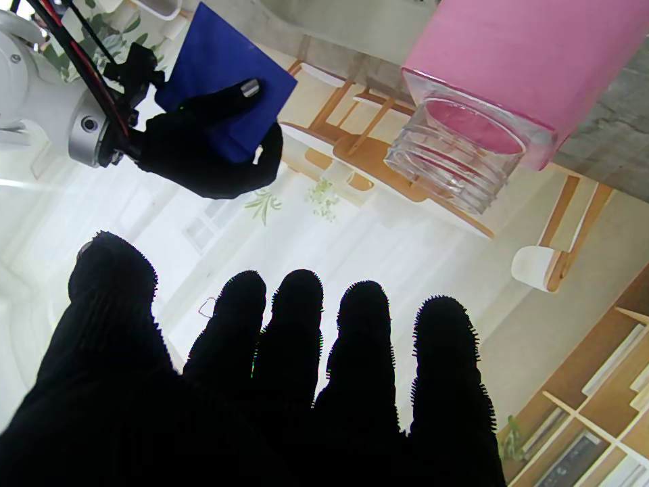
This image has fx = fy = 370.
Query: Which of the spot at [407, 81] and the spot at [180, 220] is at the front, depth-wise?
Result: spot at [407, 81]
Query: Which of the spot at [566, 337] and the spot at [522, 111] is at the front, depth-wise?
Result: spot at [522, 111]
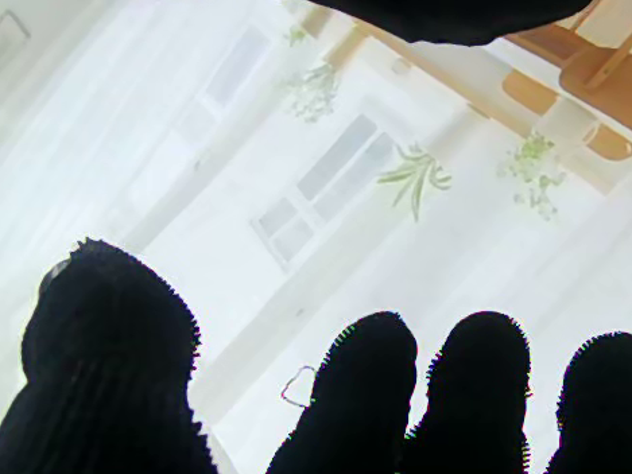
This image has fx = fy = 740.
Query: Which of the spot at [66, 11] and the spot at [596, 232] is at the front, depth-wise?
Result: spot at [596, 232]
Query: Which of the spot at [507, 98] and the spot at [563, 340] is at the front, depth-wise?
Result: spot at [563, 340]
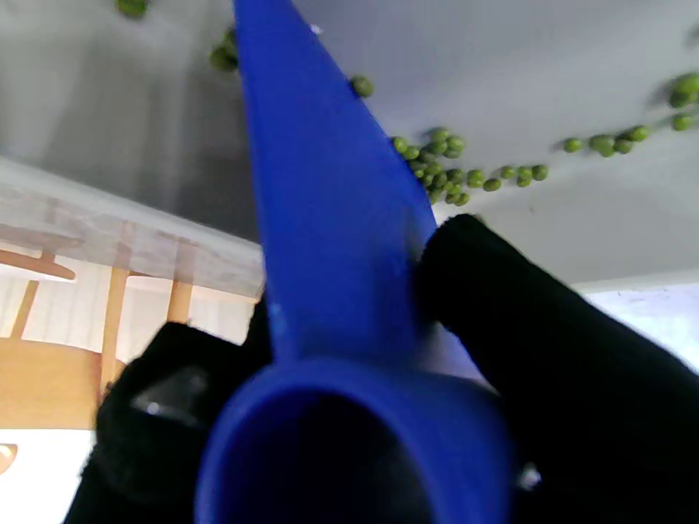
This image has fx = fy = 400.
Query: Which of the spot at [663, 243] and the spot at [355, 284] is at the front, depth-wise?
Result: spot at [355, 284]
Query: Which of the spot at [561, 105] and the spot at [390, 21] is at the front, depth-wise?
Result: spot at [390, 21]
